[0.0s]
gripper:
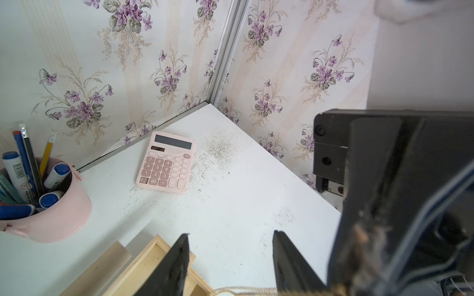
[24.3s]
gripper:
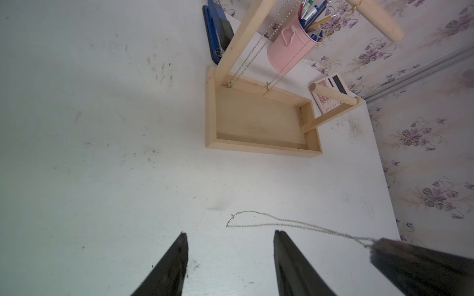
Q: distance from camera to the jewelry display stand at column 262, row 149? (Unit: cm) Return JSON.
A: {"estimate_cm": 35.2}
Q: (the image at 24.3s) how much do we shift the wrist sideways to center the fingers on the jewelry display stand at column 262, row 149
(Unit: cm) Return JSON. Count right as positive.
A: {"right_cm": 5.9}
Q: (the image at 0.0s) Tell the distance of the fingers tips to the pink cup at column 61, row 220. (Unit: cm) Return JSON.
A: {"estimate_cm": 32.4}
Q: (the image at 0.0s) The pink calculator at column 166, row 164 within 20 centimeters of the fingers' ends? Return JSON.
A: {"estimate": false}
